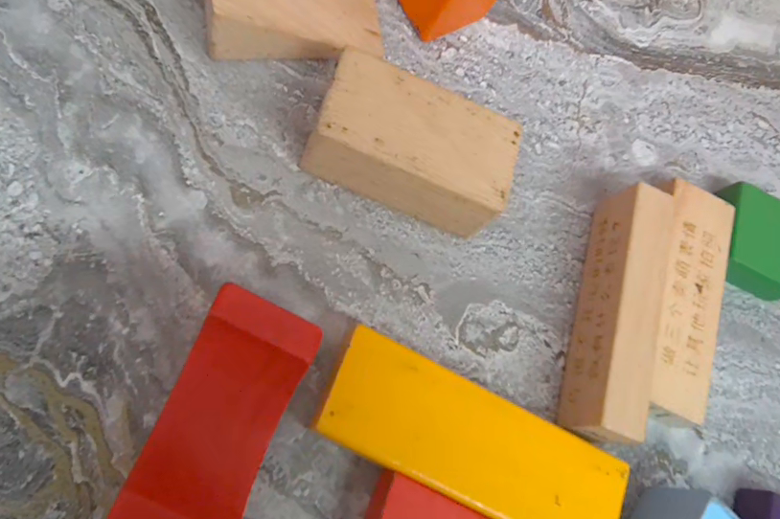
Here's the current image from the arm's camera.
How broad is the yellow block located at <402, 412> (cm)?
Something like 2.9 centimeters.

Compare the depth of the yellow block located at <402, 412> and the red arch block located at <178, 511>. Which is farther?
It would be the yellow block.

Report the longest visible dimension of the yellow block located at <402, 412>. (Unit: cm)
around 9.0 centimeters

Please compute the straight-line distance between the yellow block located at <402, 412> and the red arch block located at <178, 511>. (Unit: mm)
About 62 millimeters apart.

